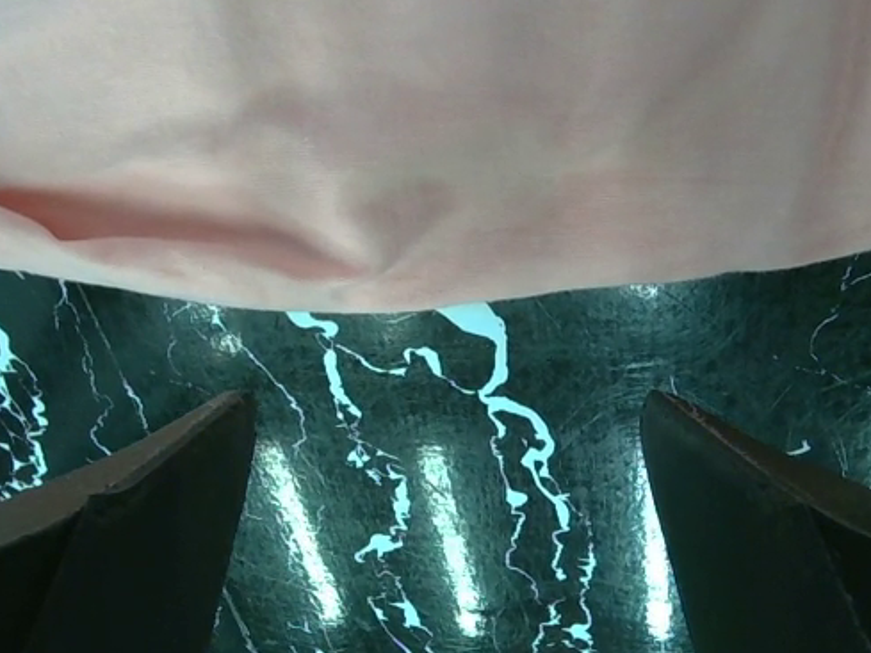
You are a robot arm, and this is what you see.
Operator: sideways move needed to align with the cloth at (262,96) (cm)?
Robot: Left: 4.5 cm.
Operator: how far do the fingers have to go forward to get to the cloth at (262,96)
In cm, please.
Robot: Around 7.0 cm.
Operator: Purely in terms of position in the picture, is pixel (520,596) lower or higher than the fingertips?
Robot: Lower.
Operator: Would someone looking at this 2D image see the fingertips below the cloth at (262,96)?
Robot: Yes.
